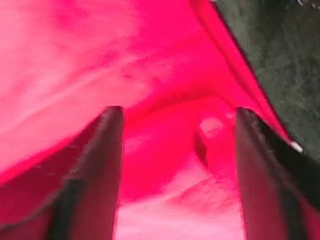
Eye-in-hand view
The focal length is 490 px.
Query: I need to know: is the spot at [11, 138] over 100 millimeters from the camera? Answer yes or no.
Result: yes
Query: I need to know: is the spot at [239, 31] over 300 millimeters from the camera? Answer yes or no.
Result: no
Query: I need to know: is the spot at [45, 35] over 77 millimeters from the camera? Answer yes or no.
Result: yes
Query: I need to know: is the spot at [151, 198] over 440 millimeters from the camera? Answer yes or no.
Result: no
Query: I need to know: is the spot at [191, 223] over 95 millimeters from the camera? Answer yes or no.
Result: yes
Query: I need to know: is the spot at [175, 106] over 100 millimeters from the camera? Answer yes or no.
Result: yes
